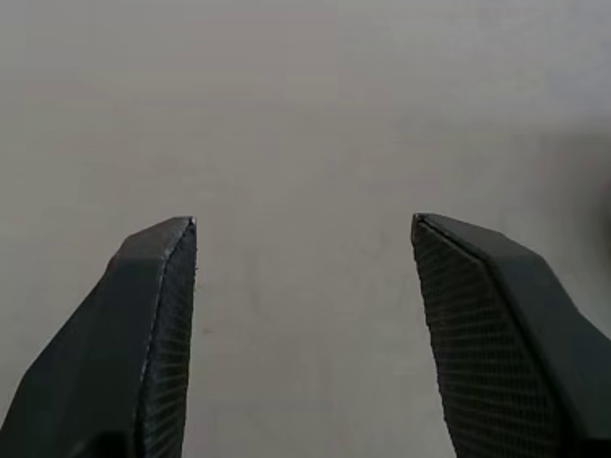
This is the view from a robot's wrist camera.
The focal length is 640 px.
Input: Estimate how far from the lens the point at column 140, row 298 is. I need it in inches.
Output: around 2.8in
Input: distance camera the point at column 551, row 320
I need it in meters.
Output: around 0.071m
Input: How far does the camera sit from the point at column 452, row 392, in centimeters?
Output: around 9.1cm
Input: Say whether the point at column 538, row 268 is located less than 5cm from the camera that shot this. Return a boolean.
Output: false
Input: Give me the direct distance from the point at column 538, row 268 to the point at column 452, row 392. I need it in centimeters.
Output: around 2.3cm
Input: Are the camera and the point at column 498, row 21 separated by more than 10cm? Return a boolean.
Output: true
